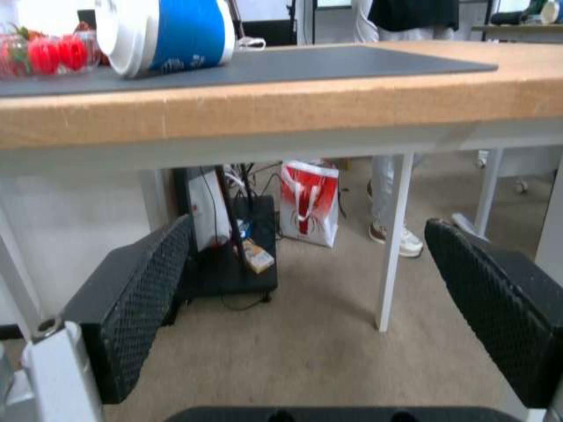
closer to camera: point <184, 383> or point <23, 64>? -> Point <23, 64>
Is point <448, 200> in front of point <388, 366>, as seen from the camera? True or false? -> False
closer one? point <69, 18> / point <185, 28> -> Point <185, 28>
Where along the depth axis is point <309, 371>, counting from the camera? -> 90.3 cm
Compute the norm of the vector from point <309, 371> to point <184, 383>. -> 39.5 cm
